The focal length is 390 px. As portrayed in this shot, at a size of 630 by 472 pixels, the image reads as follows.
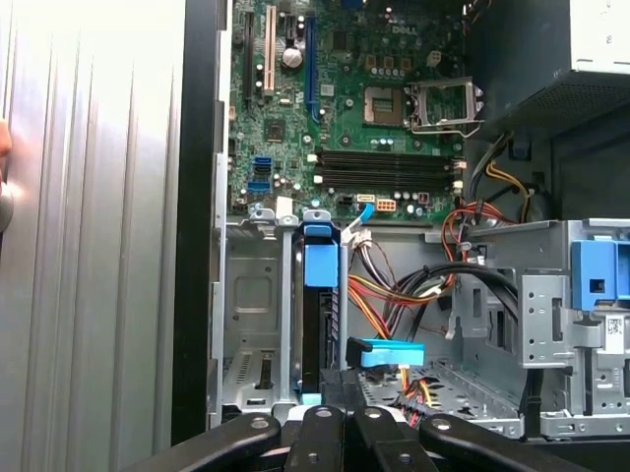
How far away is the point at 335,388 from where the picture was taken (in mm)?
145

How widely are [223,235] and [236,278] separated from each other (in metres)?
0.174

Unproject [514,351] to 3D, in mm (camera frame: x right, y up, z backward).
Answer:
(188, -105, -364)

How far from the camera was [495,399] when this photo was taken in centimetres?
28.9

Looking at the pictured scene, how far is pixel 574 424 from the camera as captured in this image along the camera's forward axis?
0.253 m

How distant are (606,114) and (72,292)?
0.549m

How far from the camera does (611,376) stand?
0.264 meters

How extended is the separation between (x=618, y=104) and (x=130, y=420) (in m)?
0.545

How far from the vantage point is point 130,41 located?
40.8 centimetres

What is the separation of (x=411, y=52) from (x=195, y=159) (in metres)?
0.300

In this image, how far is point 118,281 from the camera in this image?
0.395m

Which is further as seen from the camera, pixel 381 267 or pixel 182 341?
pixel 381 267

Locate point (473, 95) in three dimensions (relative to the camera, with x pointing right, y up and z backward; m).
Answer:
(0.164, 0.149, -0.397)

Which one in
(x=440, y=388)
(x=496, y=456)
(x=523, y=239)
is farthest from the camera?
(x=440, y=388)

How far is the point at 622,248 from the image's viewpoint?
0.262m

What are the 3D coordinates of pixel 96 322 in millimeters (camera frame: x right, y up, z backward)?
(-220, -82, -391)

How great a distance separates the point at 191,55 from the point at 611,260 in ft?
0.985

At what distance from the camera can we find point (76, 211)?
39.4 cm

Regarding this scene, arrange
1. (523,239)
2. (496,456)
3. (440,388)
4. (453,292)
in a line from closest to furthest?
1. (496,456)
2. (523,239)
3. (440,388)
4. (453,292)

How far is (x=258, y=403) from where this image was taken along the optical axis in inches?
9.99

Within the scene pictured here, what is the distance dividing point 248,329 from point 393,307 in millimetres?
150

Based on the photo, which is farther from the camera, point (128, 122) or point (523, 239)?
point (128, 122)
